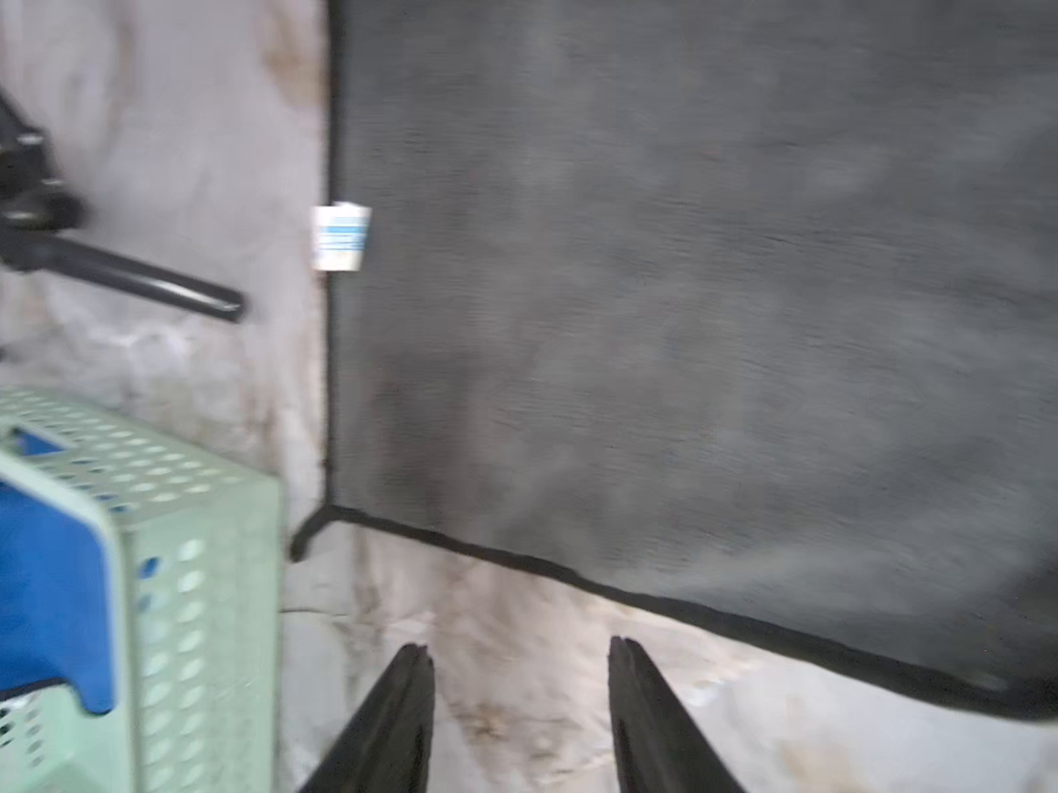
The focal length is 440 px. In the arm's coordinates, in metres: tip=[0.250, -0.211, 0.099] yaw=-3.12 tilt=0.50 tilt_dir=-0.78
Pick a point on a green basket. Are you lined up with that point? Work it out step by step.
Green basket: at (180, 513)
Where the gripper would land: (603, 518)
Offset right in the image ≈ -0.167 m
Offset up in the image ≈ 0.000 m
Image right, in the arm's axes = (cos(yaw), sin(yaw)) = (cos(-3.12), sin(-3.12)) = (-1.000, -0.022)
Image up, in the arm's axes = (-sin(yaw), cos(yaw)) = (0.022, -1.000)
Move = offset right × image right + offset up × image up = -0.167 × (-1.000, -0.022) + 0.000 × (0.022, -1.000) = (0.167, 0.004) m
Target = tip + move = (0.250, -0.211) + (0.167, 0.004) = (0.417, -0.207) m
Length of the move = √(0.167² + 0.004²) = 0.167 m
Lined up (within 0.02 m)? 0.167 ≥ 0.02, so no
